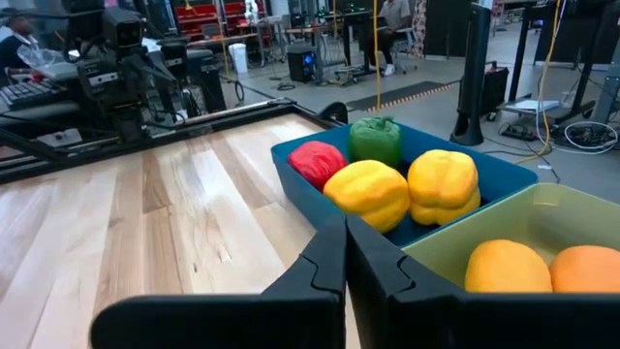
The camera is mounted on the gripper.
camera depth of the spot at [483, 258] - 23.2 cm
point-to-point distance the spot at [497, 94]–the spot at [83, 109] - 296.8 cm
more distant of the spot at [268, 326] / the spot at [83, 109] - the spot at [83, 109]
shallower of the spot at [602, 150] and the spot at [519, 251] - the spot at [519, 251]
